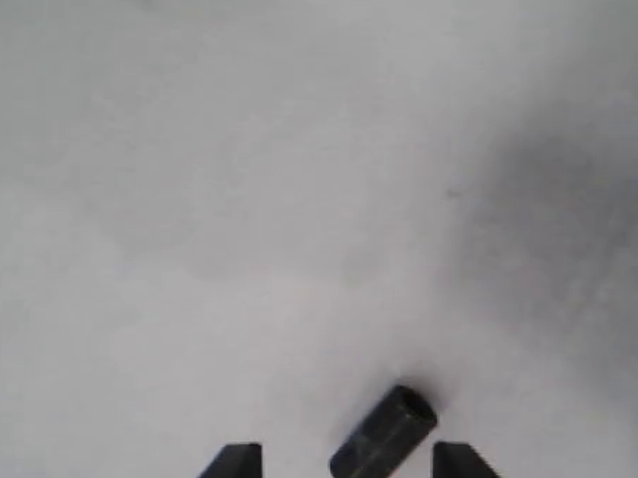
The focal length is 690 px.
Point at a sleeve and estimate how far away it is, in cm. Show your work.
Location: (381, 440)
Opposite edges: (361, 422), (403, 461)
Apparent size = sqrt((403 - 361)^2 + (461 - 422)^2) = 57 px
Actual size: about 1.8 cm
Distance from the camera = focal length * actual size / apparent size = 690 * 1.8 / 57 = 21.8 cm
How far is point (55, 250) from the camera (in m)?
0.240
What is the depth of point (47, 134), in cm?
22.9
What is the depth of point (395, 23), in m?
0.200
